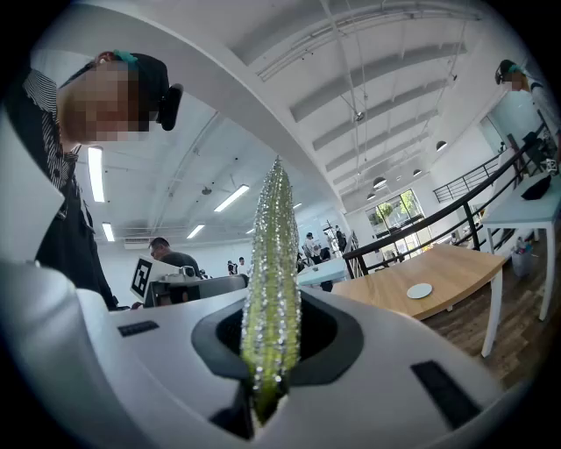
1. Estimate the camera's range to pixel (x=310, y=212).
About 261.3 in.
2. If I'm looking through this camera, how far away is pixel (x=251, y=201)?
About 218.3 in.
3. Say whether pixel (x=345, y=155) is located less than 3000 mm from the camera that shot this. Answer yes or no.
No.
